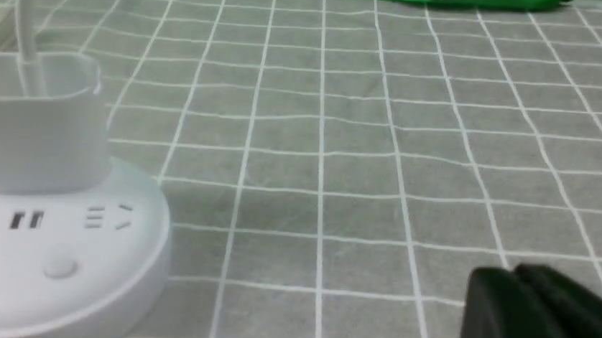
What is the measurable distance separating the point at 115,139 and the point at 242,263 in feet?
0.437

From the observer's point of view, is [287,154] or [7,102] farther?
[287,154]

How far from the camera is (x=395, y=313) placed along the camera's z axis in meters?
0.316

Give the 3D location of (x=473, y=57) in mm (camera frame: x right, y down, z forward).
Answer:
(139, -91, 533)

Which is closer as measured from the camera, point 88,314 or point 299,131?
point 88,314

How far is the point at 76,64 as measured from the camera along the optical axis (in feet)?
1.017

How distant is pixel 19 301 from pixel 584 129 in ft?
1.225

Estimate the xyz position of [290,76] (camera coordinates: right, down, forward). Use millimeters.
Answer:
(-8, -70, 488)

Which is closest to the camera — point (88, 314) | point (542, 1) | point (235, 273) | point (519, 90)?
point (88, 314)

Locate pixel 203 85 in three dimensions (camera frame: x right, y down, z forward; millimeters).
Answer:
(-71, -61, 467)

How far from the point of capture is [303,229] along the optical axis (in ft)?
1.169

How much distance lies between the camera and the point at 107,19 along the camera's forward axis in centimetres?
53.9

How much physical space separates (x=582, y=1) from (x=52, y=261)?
0.561 m

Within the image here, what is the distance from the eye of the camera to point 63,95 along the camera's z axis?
31.1 centimetres

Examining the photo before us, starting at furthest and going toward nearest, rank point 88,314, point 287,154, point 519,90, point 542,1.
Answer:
point 542,1
point 519,90
point 287,154
point 88,314

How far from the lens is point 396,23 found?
57.5cm

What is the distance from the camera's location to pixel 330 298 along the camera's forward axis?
0.320 m

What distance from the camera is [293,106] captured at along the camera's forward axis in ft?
1.489

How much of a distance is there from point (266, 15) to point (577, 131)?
269mm

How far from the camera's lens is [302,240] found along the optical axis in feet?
1.146

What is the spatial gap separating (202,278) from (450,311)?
0.395 feet

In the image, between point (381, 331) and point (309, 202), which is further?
point (309, 202)

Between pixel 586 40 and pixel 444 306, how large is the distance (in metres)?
0.353
